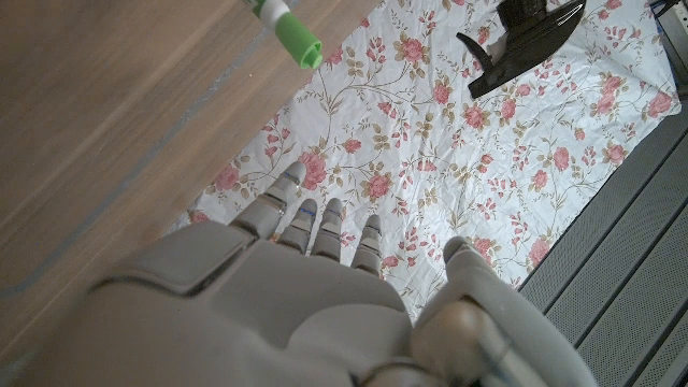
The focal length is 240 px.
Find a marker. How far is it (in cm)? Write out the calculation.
Pixel: (285, 25)
Edges: (277, 37), (297, 19)
Span in the image = sqrt((297 - 277)**2 + (37 - 19)**2) = 27 px
Actual span ~ 1.5 cm
Distance = focal length * actual span / span in the image = 240 * 1.5 / 27 = 13.3 cm
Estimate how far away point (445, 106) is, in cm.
63.9
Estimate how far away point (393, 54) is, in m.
0.604
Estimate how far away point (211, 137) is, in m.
0.387
